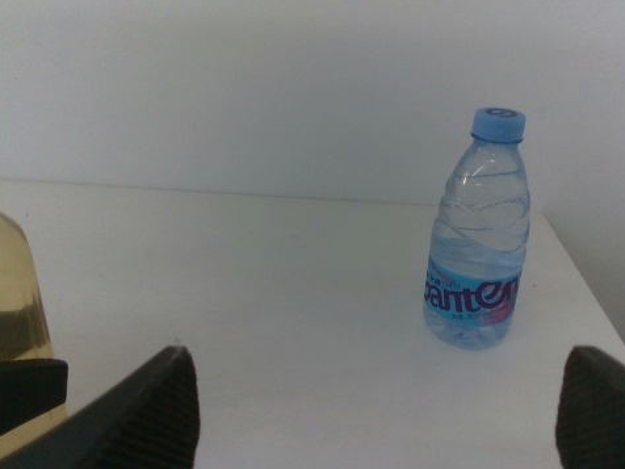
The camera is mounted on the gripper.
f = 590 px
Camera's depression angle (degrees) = 27
